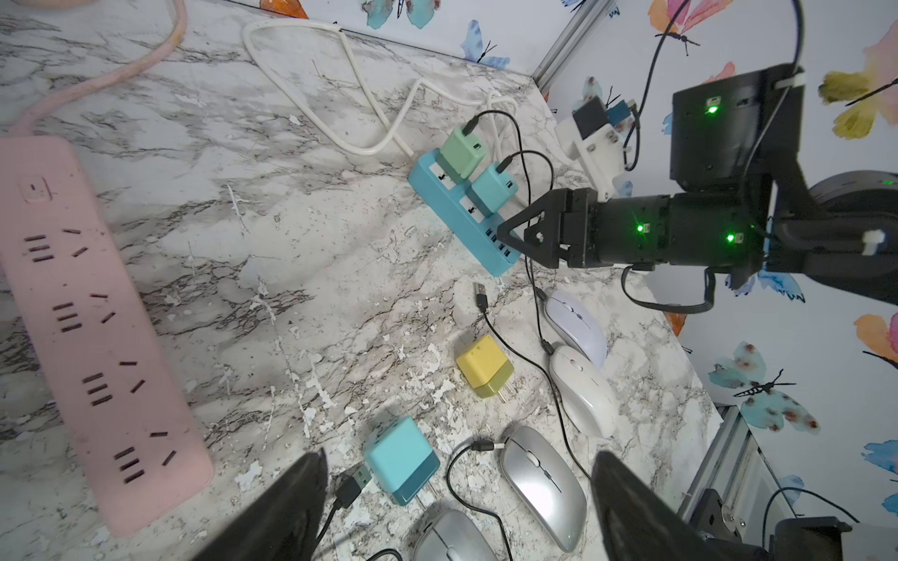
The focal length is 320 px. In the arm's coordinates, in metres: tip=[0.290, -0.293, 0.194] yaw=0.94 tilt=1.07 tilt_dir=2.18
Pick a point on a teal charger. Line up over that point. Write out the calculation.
Teal charger: pixel (400, 456)
Spot straight below the gripper: (328, 470)
Gap right in the image ≈ 0.045 m
Gap up in the image ≈ 0.008 m
Image right, in the arm's axes = (cos(yaw), sin(yaw)) = (cos(0.94), sin(0.94)) = (0.590, 0.808)
Image up, in the arm's axes = (-sin(yaw), cos(yaw)) = (-0.808, 0.590)
Move = gap right × image right + gap up × image up = 0.045 × (0.590, 0.808) + 0.008 × (-0.808, 0.590) = (0.020, 0.041) m
Goal = tip + move = (0.290, -0.293) + (0.020, 0.041) = (0.310, -0.252) m
Length of the move = √(0.020² + 0.041²) = 0.046 m
Lined up before the move (within 0.02 m)? 0.046 ≥ 0.02, so no
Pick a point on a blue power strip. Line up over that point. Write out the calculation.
Blue power strip: pixel (447, 195)
Spot straight below the gripper: (328, 470)
Gap right in the image ≈ 0.077 m
Gap up in the image ≈ 0.258 m
Image right, in the arm's axes = (cos(yaw), sin(yaw)) = (cos(0.94), sin(0.94)) = (0.590, 0.808)
Image up, in the arm's axes = (-sin(yaw), cos(yaw)) = (-0.808, 0.590)
Move = gap right × image right + gap up × image up = 0.077 × (0.590, 0.808) + 0.258 × (-0.808, 0.590) = (-0.163, 0.214) m
Goal = tip + move = (0.290, -0.293) + (-0.163, 0.214) = (0.127, -0.079) m
Length of the move = √((-0.163)² + 0.214²) = 0.269 m
Lined up before the move (within 0.02 m)? 0.269 ≥ 0.02, so no
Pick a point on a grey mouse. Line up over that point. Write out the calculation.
Grey mouse: pixel (538, 472)
Spot straight below the gripper: (328, 470)
Gap right in the image ≈ 0.183 m
Gap up in the image ≈ -0.001 m
Image right, in the arm's axes = (cos(yaw), sin(yaw)) = (cos(0.94), sin(0.94)) = (0.590, 0.808)
Image up, in the arm's axes = (-sin(yaw), cos(yaw)) = (-0.808, 0.590)
Move = gap right × image right + gap up × image up = 0.183 × (0.590, 0.808) + (-0.001) × (-0.808, 0.590) = (0.109, 0.147) m
Goal = tip + move = (0.290, -0.293) + (0.109, 0.147) = (0.399, -0.146) m
Length of the move = √(0.109² + 0.147²) = 0.183 m
Lined up before the move (within 0.02 m)? 0.183 ≥ 0.02, so no
